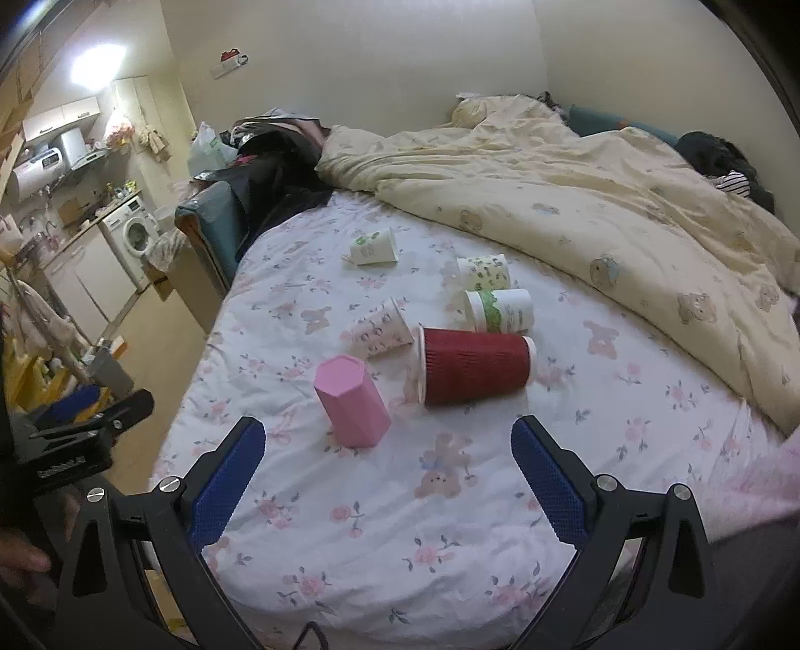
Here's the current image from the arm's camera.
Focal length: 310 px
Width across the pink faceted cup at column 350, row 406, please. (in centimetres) 5.5 centimeters.
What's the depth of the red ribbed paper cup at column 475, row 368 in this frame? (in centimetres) 30.1 centimeters.
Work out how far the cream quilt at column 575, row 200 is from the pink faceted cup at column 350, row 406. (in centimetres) 57.7 centimeters.
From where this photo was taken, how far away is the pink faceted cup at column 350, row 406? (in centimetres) 27.6 centimeters.
